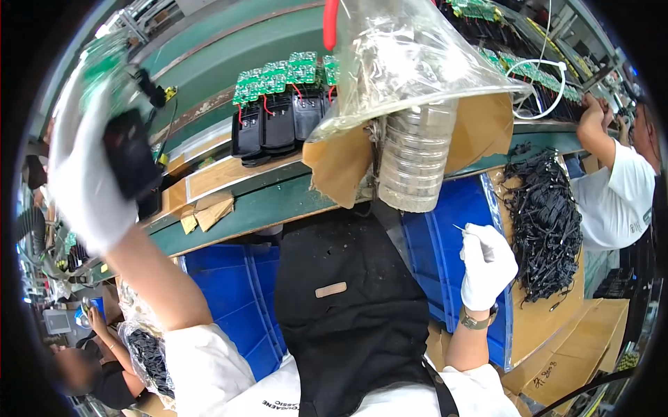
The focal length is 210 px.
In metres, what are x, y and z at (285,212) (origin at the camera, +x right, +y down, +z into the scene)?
(-0.094, -0.016, 0.333)

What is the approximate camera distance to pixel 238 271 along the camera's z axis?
60.8 centimetres

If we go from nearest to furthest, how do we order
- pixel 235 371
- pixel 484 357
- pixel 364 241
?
pixel 235 371, pixel 484 357, pixel 364 241

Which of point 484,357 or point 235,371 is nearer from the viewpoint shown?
point 235,371

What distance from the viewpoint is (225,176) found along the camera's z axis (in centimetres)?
28.3

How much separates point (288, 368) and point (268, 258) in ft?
1.912

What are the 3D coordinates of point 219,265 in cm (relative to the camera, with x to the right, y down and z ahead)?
(-34.6, 12.0, 51.0)

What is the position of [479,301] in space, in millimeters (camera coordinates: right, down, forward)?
(176, 103, 223)

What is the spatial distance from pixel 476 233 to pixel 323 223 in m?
0.302

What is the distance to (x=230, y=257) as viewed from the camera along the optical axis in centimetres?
58.2

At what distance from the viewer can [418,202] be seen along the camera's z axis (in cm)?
19.7

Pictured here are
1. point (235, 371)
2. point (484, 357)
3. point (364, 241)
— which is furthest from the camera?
point (364, 241)

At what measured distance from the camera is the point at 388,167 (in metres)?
0.191

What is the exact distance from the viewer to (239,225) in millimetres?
332

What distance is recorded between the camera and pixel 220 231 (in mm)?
331

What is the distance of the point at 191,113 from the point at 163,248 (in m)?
0.317

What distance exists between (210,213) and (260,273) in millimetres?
472

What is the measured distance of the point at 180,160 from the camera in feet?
0.941

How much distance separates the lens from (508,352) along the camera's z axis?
306 mm

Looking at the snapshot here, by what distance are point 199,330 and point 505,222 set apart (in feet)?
1.818

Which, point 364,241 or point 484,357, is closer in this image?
point 484,357

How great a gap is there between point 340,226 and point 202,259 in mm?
344
